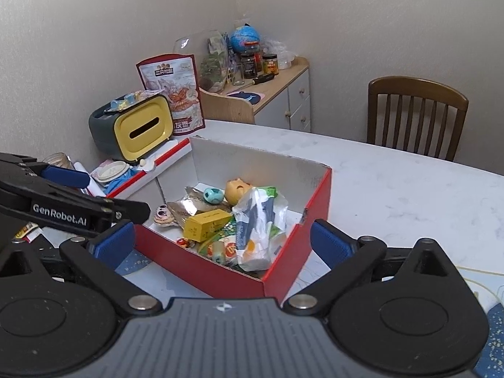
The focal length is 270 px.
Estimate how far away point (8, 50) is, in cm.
46.0
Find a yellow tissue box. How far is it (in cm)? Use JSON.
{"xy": [200, 226], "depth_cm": 38.0}
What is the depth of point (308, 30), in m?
1.087
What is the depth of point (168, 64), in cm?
69.2
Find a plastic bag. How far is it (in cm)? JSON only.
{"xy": [261, 210], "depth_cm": 35.6}
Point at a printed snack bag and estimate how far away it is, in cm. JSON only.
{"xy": [170, 74], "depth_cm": 70.2}
